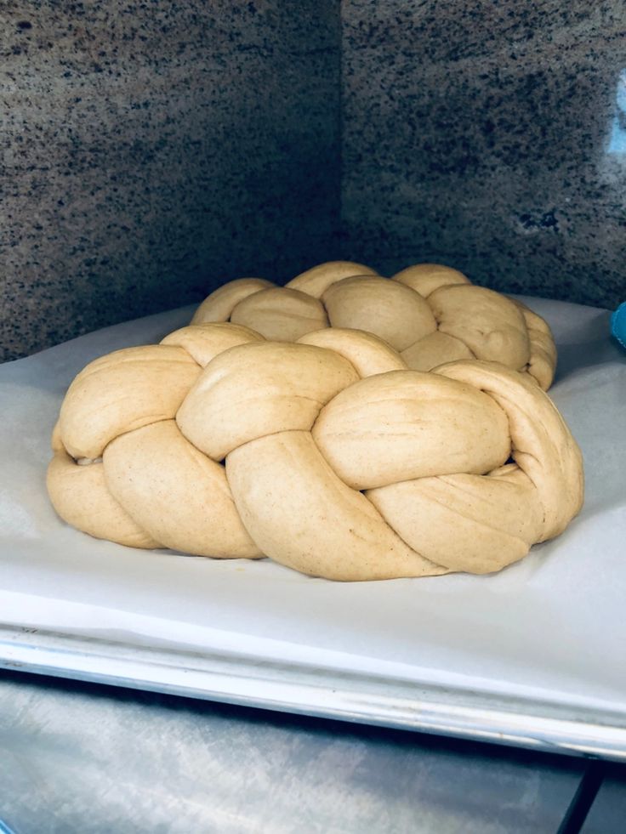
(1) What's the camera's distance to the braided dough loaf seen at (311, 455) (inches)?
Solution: approximately 23.6 in
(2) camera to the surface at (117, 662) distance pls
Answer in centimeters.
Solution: approximately 53.5 cm
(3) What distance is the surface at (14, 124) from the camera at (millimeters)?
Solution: approximately 757 mm
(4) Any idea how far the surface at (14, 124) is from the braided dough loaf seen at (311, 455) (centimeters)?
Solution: approximately 31.1 cm
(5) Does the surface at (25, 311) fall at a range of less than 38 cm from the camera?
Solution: no
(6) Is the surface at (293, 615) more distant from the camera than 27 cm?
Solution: yes
